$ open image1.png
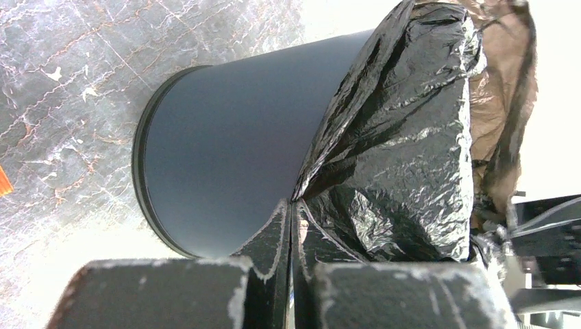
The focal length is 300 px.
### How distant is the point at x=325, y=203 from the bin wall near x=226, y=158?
98 millimeters.

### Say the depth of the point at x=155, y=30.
291 millimeters.

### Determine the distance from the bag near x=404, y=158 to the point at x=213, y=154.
143 millimeters.

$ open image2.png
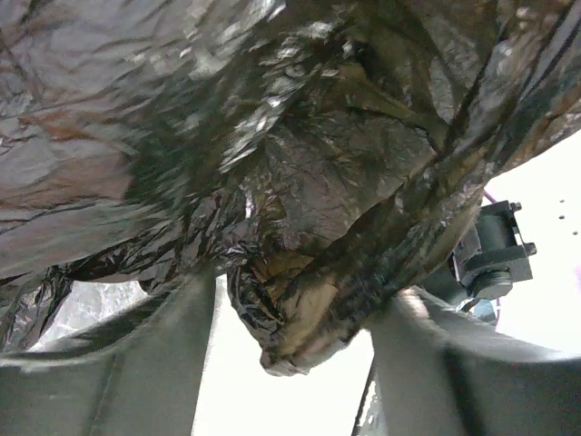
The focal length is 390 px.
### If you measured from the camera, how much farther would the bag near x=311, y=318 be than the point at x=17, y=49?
43 millimeters.

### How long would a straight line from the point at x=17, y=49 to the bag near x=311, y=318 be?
95 millimeters.

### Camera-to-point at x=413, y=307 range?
95 millimeters.

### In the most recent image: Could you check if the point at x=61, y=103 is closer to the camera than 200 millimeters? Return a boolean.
True

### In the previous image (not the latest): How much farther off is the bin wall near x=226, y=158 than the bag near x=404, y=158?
75 millimeters.

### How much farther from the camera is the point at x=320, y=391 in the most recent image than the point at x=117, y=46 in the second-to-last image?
129 millimeters.

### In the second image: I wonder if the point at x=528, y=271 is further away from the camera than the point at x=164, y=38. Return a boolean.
True

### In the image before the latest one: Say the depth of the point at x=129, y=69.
269 millimeters.

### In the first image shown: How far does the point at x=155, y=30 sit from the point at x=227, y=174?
181 millimeters.

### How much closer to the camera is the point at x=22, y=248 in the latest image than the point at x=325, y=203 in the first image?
53 millimeters.

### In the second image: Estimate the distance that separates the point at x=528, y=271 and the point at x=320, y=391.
237 millimeters.

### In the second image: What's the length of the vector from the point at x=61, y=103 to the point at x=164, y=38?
25 millimeters.

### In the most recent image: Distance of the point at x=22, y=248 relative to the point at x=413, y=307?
96 millimeters.

